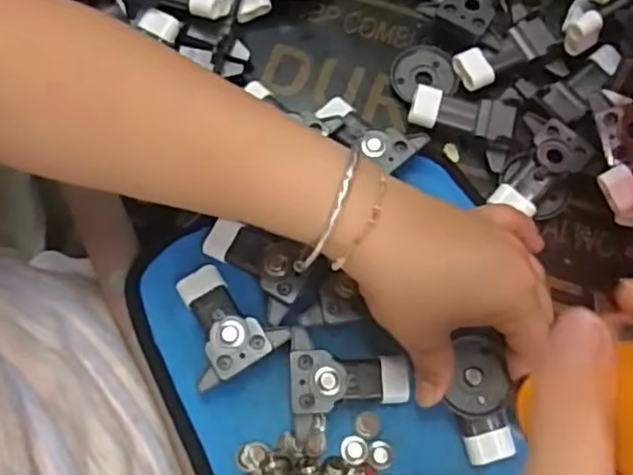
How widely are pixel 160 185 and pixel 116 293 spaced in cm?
11.6

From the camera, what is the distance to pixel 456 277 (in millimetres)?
291

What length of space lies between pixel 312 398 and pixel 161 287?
10.7 cm

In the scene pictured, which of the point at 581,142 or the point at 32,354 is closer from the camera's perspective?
the point at 32,354

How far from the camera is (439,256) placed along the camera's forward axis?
0.29m

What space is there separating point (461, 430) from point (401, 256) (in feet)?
0.42

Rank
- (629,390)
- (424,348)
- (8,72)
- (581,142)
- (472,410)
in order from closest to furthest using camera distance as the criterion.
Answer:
(629,390) < (8,72) < (424,348) < (472,410) < (581,142)

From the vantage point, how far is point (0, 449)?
260 millimetres

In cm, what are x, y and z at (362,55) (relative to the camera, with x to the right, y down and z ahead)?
(3.0, -11.9, 44.1)

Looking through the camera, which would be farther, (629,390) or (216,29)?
(216,29)

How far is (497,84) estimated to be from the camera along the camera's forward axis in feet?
1.39

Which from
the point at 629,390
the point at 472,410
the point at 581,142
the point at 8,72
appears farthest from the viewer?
the point at 581,142

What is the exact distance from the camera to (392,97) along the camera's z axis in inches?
17.07

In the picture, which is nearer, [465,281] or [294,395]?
[465,281]

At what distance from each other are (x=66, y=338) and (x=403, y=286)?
188mm

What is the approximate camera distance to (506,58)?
425 mm

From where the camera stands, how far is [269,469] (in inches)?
13.96

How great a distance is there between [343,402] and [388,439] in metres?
0.03

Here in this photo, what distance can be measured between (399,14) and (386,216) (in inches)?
8.43

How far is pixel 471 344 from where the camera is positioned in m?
0.36

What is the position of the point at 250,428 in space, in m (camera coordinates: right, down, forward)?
(-0.036, 0.104, 0.367)

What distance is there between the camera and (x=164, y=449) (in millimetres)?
352

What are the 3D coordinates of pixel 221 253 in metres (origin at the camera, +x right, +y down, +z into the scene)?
(-0.055, 0.009, 0.389)
